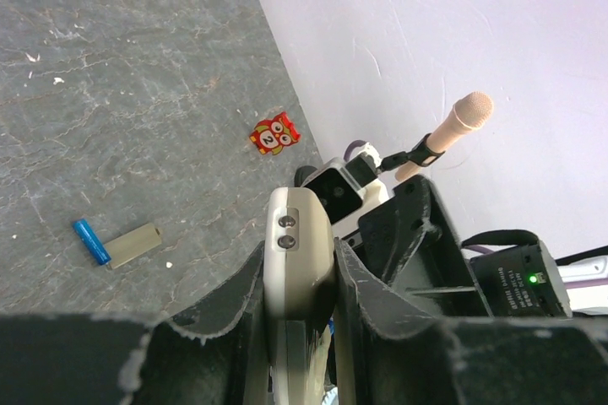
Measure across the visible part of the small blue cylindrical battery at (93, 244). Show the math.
Real size ≈ 4.2 cm
Edge pixels: (77, 221), (106, 262)
Size in the image = √((106 − 77)² + (262 − 221)²) = 50 px
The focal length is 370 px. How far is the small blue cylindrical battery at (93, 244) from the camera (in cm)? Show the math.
Distance from the camera = focal length × real size ÷ size in the image = 370 × 4.2 ÷ 50 = 31.1 cm
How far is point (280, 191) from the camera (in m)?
0.120
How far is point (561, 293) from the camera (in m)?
0.241
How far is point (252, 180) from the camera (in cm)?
54.3
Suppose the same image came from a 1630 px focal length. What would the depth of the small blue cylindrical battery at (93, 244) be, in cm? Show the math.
Distance from the camera = focal length × real size ÷ size in the image = 1630 × 4.2 ÷ 50 = 136.9 cm
